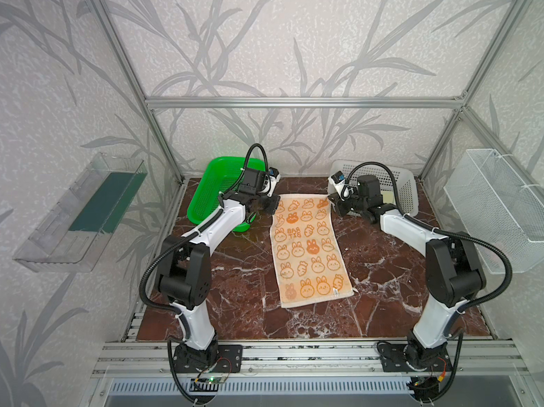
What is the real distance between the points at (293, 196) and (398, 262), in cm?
46.8
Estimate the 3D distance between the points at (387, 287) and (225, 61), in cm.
96.5
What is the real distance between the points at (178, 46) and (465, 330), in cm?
130.1
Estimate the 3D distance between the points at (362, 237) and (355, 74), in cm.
61.6
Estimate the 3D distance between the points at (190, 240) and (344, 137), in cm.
83.7
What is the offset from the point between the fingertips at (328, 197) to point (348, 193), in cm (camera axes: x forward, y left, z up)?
-10.9, -4.9, 0.9
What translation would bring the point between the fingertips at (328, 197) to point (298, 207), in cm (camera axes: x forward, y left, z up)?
2.8, 11.0, -4.1
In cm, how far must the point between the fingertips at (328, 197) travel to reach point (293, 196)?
13.0
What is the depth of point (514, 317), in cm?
76.6
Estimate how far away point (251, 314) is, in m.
0.839
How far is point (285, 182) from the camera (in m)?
1.226
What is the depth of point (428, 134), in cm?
110.8
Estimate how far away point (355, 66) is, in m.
0.891
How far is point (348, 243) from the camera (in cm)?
101.1
